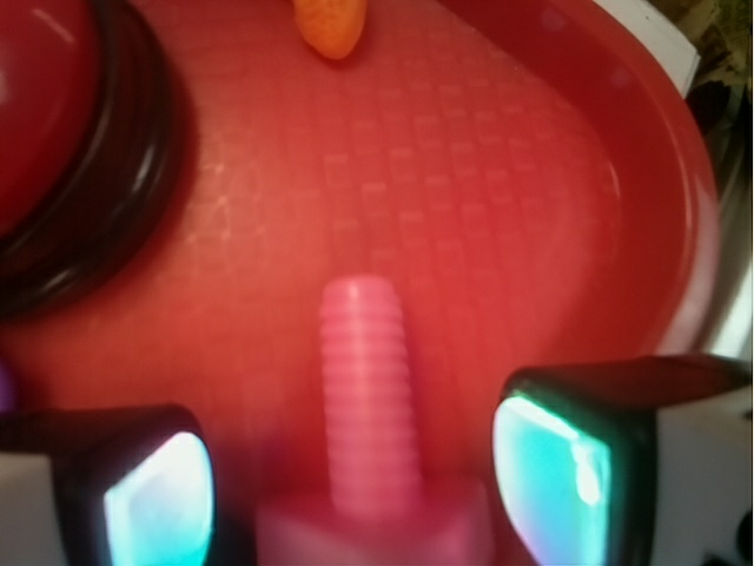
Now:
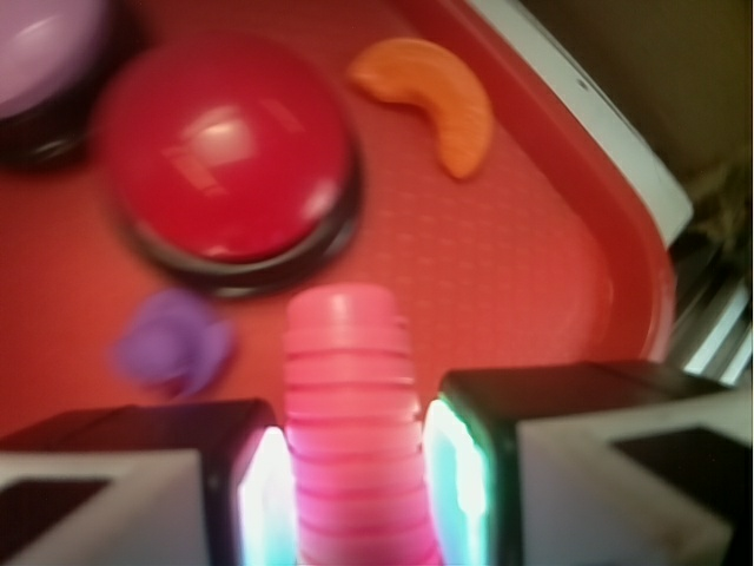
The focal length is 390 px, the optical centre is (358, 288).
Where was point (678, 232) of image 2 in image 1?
[689, 85]
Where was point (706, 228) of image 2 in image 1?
[719, 77]
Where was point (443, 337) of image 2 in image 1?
hidden
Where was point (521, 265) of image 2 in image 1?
[463, 170]
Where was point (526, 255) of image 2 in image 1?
[468, 152]
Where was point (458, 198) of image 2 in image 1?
[344, 90]
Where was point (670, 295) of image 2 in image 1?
[705, 165]
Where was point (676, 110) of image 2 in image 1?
out of view
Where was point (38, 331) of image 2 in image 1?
out of view
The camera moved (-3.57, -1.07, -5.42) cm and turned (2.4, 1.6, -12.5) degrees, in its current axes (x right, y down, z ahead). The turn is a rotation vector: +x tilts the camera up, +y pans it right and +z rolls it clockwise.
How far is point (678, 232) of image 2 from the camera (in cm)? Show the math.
In image 1: (689, 85)
Lens distortion: too large to triangulate
Depth by eye: about 17.5 cm
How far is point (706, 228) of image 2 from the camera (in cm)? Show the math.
In image 1: (719, 77)
Lens distortion: too large to triangulate
Depth by eye: about 17.6 cm
